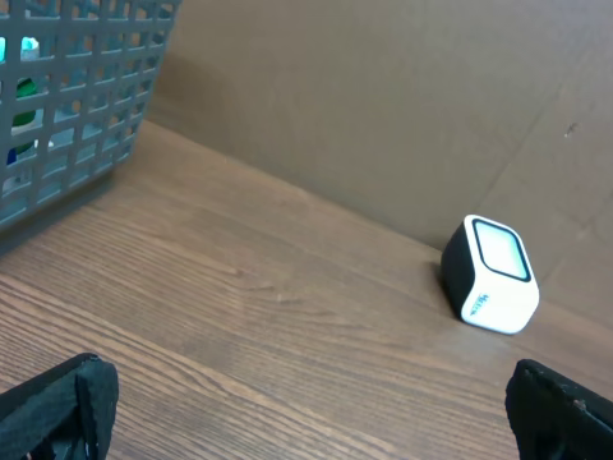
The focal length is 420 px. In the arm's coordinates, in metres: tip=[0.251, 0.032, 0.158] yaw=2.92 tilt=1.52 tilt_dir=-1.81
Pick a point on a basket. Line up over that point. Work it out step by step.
Basket: pixel (44, 165)
Going straight down, the gripper lands: below the image
Gap right in the image ≈ -0.157 m
Gap up in the image ≈ 0.199 m
Image right, in the arm's axes = (cos(yaw), sin(yaw)) = (cos(2.92), sin(2.92)) = (-0.976, 0.220)
Image up, in the arm's axes = (-sin(yaw), cos(yaw)) = (-0.220, -0.976)
Move = gap right × image right + gap up × image up = -0.157 × (-0.976, 0.220) + 0.199 × (-0.220, -0.976) = (0.109, -0.229) m
Goal = tip + move = (0.251, 0.032) + (0.109, -0.229) = (0.360, -0.197) m
Distance to move = √(0.109² + (-0.229)²) = 0.254 m
Already lined up (within 0.02 m)? 0.254 ≥ 0.02, so no
